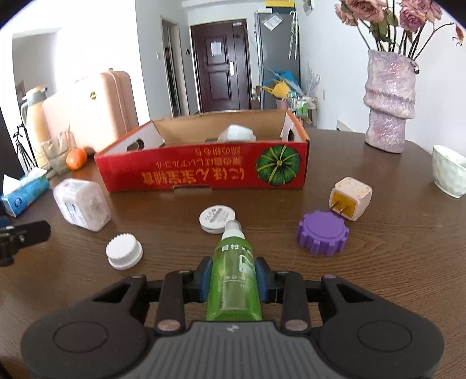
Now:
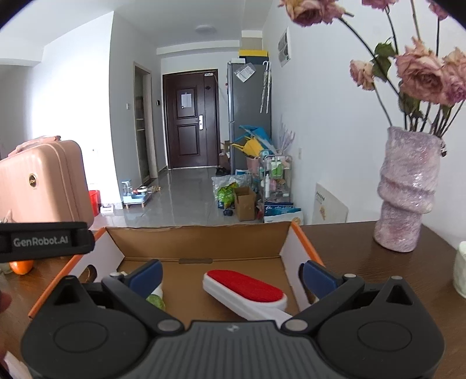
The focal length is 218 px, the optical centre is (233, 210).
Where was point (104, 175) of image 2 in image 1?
hidden
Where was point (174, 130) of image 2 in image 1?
[205, 76]
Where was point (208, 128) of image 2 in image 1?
[240, 74]
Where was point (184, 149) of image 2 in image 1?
[215, 94]
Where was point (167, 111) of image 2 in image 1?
[197, 59]
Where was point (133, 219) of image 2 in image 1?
hidden
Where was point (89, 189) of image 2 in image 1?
hidden
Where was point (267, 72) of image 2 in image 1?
[294, 21]
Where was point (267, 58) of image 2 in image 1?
[294, 9]
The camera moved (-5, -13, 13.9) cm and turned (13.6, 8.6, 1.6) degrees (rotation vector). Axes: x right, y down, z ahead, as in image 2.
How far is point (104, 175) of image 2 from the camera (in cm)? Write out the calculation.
Same point in image 1: hidden, so can't triangulate
Estimated depth ≈ 239.2 cm
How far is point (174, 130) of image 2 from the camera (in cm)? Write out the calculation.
Same point in image 1: (205, 76)
Lens distortion: too large to triangulate
Estimated depth ≈ 428.4 cm
